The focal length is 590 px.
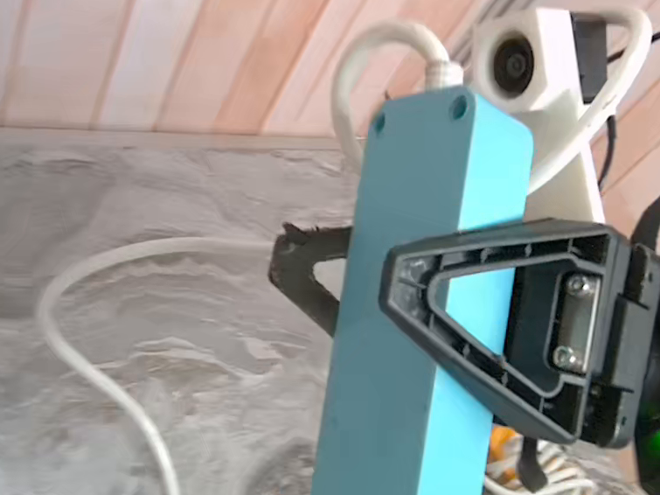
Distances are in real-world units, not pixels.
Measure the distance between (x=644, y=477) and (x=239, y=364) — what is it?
0.321 metres

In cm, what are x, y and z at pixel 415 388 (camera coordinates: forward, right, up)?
(15.2, 2.3, -3.5)

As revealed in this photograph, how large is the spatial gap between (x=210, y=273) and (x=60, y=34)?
200mm

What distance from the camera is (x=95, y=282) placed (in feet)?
1.512

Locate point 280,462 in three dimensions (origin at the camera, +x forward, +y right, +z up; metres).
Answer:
(0.441, -0.035, -0.152)

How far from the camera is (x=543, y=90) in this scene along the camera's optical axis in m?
0.187

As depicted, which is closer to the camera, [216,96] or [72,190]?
[72,190]

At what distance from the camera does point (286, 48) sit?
64.1cm

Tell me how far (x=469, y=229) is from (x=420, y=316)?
0.028m

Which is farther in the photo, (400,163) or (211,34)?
(211,34)

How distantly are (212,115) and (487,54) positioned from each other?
48.5 centimetres

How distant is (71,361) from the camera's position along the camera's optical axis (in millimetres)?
410

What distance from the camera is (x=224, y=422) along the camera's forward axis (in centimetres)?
43.8

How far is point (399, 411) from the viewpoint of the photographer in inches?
6.10

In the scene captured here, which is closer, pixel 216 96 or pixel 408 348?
pixel 408 348

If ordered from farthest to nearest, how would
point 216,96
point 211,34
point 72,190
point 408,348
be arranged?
point 216,96
point 211,34
point 72,190
point 408,348

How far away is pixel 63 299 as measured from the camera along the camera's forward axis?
439 mm

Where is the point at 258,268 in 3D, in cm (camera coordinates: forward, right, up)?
(55.6, -6.2, -2.0)

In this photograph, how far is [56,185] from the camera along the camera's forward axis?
0.498 m

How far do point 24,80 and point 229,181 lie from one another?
0.610ft

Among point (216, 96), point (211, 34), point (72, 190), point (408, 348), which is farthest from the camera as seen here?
point (216, 96)

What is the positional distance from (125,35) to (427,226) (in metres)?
0.435

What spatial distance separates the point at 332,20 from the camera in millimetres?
648
